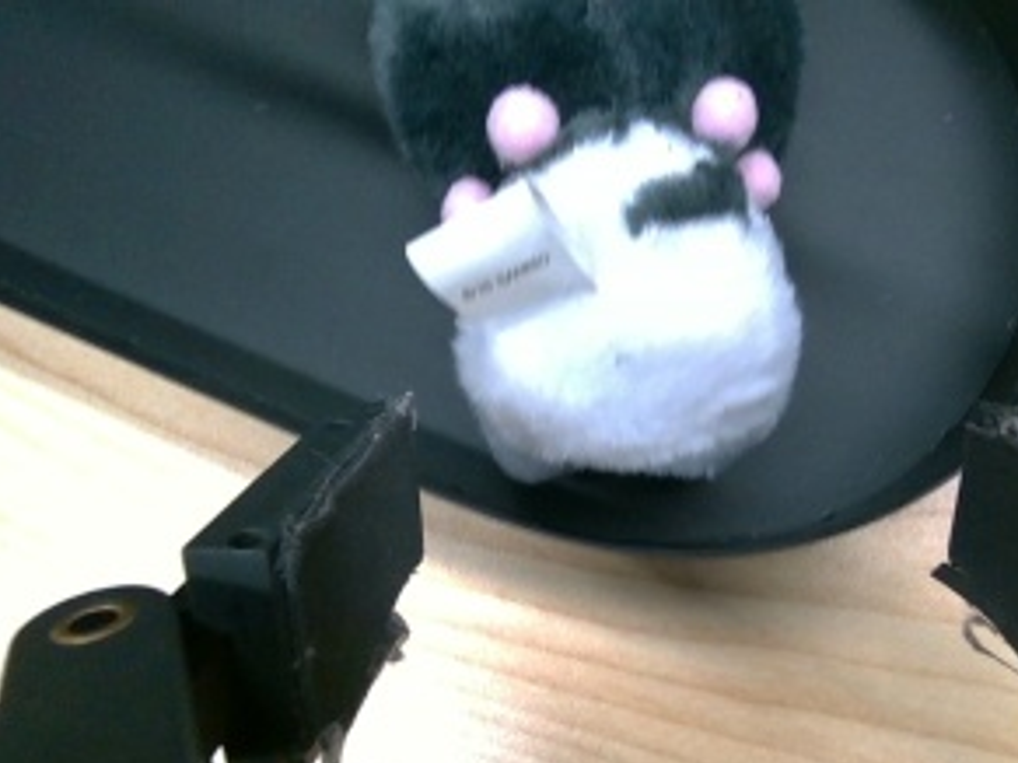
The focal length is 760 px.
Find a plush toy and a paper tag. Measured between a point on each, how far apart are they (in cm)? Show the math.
Plush toy: at (592, 113), depth ≈ 11.0 cm
Paper tag: at (495, 264), depth ≈ 9.3 cm
Difference in the image plane ≈ 2.8 cm
Depth difference = 11.0 - 9.3 = 1.7 cm
Straight-line distance = sqrt(difference in the image plane^2 + depth difference^2) = sqrt(2.8^2 + 1.7^2) = 3.3 cm
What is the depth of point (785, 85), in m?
0.122
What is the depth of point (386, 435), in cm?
8.8
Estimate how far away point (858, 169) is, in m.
0.157
